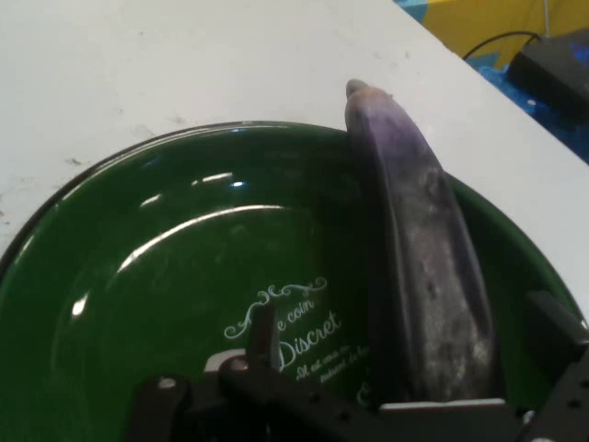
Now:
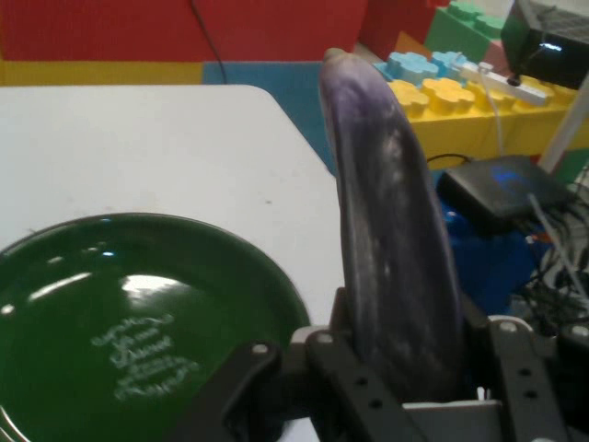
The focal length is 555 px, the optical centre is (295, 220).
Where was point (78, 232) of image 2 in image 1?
[162, 160]
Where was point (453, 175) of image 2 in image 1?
[530, 56]
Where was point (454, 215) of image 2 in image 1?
[534, 104]
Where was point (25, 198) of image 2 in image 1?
[55, 114]
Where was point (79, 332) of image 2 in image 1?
[200, 320]
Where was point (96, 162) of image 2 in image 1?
[141, 56]
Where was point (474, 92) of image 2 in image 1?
out of view
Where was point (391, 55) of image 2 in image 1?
out of view
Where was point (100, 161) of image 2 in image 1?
[146, 54]
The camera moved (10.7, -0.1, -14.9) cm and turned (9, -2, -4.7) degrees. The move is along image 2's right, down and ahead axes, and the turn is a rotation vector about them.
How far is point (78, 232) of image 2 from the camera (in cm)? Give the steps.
In image 1: (162, 160)
Lens distortion: small
Without the rotation = (162, 160) rotated by (-9, 2, 4.7) degrees = (185, 238)
Disparity in x = 185 − 78 = 107 px
Pixels from centre = 185 − 295 = -110 px
Depth = (focal length × move right − pixels from centre × move ahead) / disparity = (555 × 10.7 − (-110) × (-14.9)) / 107 = (5938.5 − 1639) / 107 = 4299.5 / 107 = 40.2 cm
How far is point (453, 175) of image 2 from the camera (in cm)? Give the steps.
In image 1: (530, 56)
Lens distortion: small
Without the rotation = (530, 56) rotated by (-9, 2, 4.7) degrees = (555, 165)
Disparity in x = 555 − 453 = 102 px
Pixels from centre = 555 − 295 = 260 px
Depth = (focal length × move right − pixels from centre × move ahead) / disparity = (555 × 10.7 − 260 × (-14.9)) / 102 = (5938.5 − (-3874)) / 102 = 9812.5 / 102 = 96.2 cm
